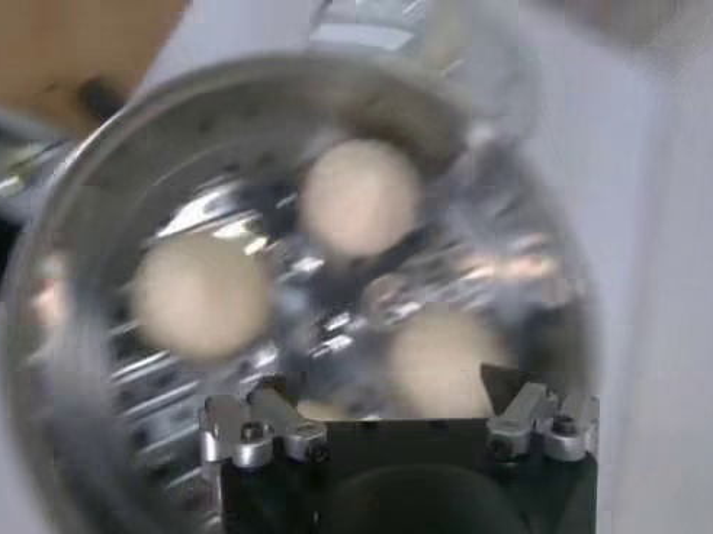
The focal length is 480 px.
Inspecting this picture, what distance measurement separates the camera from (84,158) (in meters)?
0.240

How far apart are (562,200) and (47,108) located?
125.9cm

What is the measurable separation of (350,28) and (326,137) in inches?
12.02

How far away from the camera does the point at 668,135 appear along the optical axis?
0.637m

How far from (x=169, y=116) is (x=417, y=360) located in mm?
199

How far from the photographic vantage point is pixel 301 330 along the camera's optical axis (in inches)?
12.08

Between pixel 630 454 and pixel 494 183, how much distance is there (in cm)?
36.3

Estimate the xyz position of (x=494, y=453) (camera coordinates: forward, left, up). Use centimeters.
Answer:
(15.1, -4.5, -6.0)

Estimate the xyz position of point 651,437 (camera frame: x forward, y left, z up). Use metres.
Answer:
(0.488, -0.315, -0.182)

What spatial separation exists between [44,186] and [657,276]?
43.07 inches

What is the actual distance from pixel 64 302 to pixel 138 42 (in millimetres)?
1239

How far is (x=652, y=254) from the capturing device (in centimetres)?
57.0

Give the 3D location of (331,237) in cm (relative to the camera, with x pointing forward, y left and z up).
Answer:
(31.0, 1.5, 1.9)

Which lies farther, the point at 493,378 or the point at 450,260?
the point at 450,260

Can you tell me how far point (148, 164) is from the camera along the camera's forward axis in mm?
292

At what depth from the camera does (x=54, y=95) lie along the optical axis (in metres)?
1.248

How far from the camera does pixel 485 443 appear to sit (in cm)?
15.5

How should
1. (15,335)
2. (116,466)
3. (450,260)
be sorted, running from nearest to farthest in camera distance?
(15,335) < (116,466) < (450,260)

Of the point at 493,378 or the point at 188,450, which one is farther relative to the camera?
the point at 188,450

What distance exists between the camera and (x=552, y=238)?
0.288 m

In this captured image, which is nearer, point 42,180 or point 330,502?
point 330,502

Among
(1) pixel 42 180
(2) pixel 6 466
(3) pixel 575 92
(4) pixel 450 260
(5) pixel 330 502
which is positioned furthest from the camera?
(1) pixel 42 180

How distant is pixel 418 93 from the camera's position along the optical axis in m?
0.299
